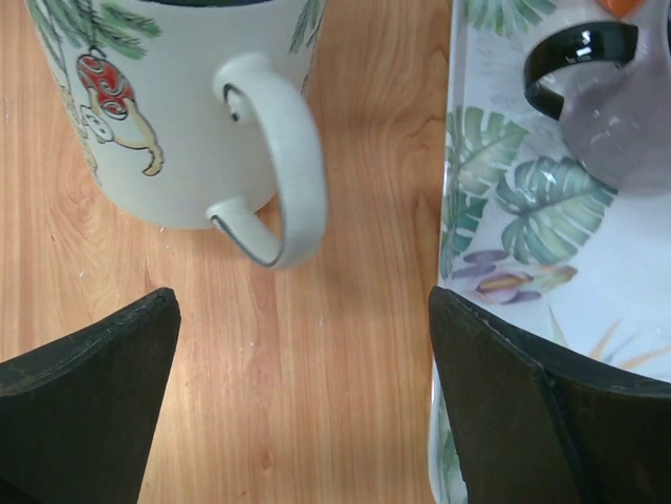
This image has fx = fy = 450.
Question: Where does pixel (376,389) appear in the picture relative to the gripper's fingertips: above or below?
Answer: Below.

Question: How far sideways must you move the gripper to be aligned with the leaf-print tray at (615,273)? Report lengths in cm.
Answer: right by 16.7

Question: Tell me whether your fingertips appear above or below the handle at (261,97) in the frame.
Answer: Below.

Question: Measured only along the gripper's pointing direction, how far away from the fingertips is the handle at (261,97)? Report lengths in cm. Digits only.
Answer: 3.4

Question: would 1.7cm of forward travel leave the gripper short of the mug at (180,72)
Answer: Yes.

